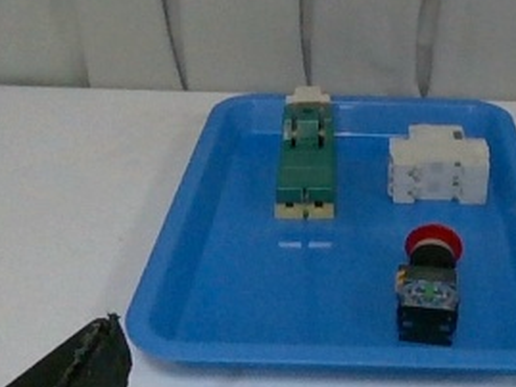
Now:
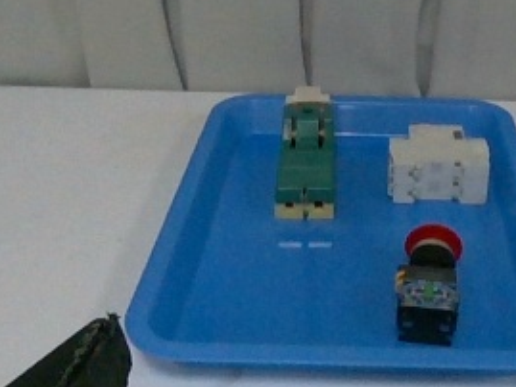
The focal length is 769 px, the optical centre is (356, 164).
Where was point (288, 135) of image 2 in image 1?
[288, 135]
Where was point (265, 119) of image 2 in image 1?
[265, 119]
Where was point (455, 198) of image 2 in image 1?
[455, 198]
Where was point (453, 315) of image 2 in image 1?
[453, 314]
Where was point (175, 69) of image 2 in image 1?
[175, 69]
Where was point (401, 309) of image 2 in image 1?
[402, 309]
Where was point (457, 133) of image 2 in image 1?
[457, 133]
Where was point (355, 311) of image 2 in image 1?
[356, 311]
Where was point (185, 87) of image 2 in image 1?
[185, 87]
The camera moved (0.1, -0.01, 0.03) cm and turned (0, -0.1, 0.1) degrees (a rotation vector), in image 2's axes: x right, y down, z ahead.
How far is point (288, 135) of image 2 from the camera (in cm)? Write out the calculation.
Match in image 1: (288, 135)
Lens distortion: small
Without the rotation = (288, 135) rotated by (0, 0.1, -0.1) degrees = (289, 135)
Disparity in x = 289 - 288 = 1 px, too small to triangulate
Depth by eye ≈ 60.4 cm
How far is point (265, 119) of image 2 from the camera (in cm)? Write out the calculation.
Match in image 1: (265, 119)
Lens distortion: small
Without the rotation = (265, 119) rotated by (0, 0.1, -0.1) degrees = (266, 119)
Disparity in x = 266 - 265 = 1 px, too small to triangulate
Depth by eye ≈ 67.1 cm
